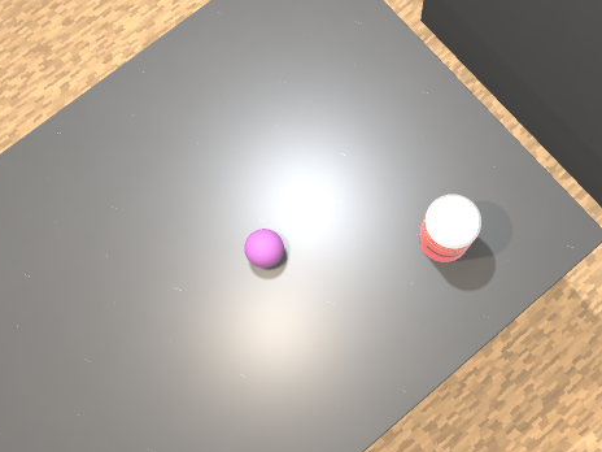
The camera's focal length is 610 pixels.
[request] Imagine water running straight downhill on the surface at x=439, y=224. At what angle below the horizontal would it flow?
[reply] About 0°.
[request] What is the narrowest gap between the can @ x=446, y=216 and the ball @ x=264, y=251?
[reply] About 198 millimetres.
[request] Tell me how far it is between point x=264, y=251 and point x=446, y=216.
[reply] About 258 millimetres.
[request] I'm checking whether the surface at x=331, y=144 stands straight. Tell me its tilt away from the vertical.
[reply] About 90°.
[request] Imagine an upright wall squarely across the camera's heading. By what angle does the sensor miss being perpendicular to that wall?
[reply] About 15°.
